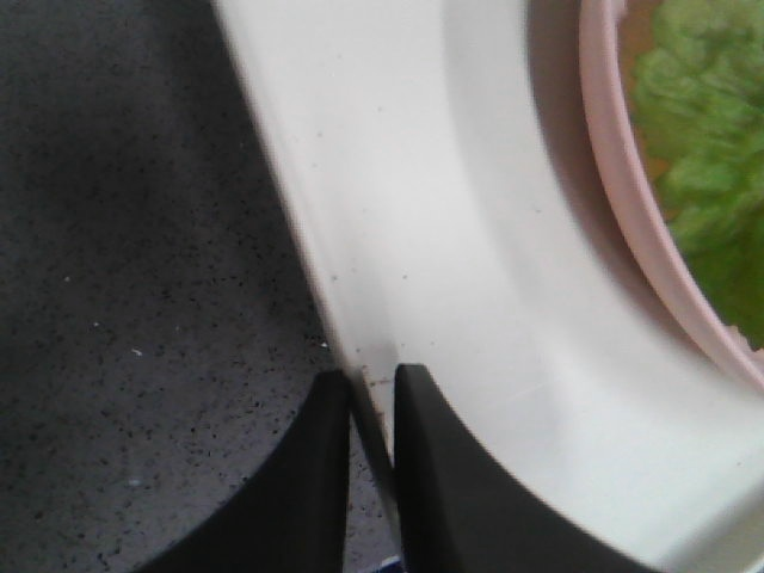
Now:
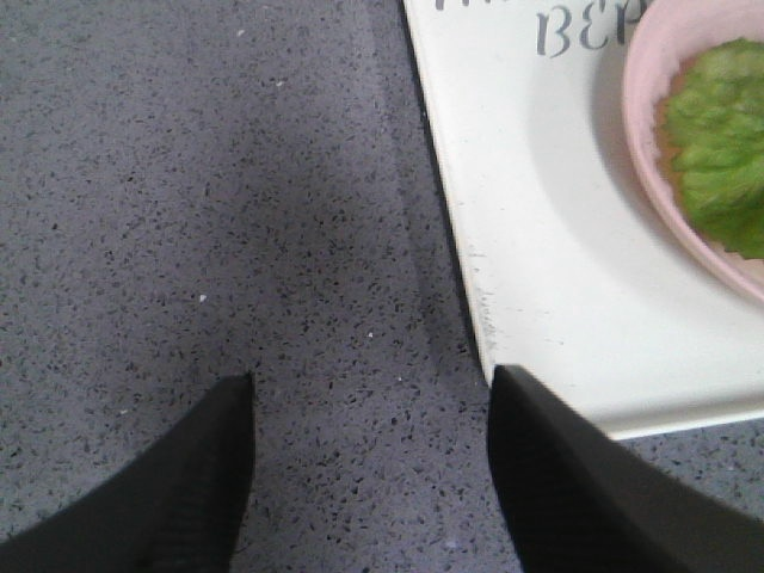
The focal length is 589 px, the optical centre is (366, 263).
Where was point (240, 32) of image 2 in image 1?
out of view
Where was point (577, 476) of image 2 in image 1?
on the gripper
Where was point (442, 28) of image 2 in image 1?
out of view
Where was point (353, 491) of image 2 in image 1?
[30, 436]
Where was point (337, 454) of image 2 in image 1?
[14, 400]
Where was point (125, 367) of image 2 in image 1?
out of view
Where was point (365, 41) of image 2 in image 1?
out of view
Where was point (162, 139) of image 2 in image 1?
out of view
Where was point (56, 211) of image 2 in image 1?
out of view
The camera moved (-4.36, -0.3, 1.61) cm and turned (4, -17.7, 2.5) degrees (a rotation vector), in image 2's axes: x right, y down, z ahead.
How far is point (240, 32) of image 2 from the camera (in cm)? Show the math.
In image 1: out of view, so can't triangulate
Depth by eye ≈ 30.3 cm
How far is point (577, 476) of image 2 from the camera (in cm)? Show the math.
In image 1: it moves with the camera, so can't triangulate
Depth by eye ≈ 8.1 cm
